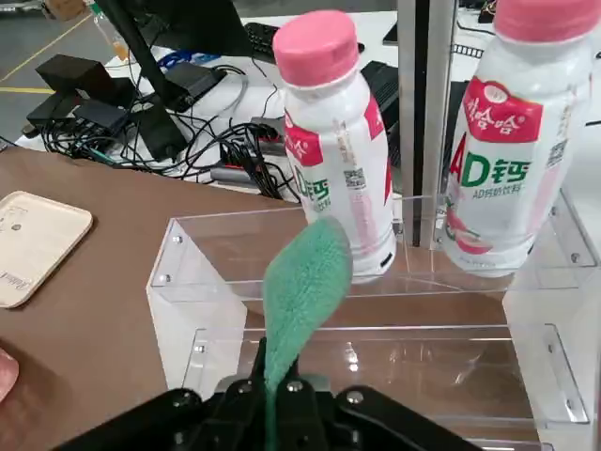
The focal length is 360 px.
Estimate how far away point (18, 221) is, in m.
0.774
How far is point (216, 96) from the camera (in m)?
0.903
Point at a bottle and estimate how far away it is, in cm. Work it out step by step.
Location: (336, 146)
Opposite edges: (289, 160), (385, 133)
Size in pixels = √((385 − 289)² + (160 − 133)²) = 100 px
Actual size ≈ 5.7 cm
Depth = focal length × actual size / size in pixels = 360 × 5.7 / 100 = 20.5 cm
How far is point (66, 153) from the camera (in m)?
0.886
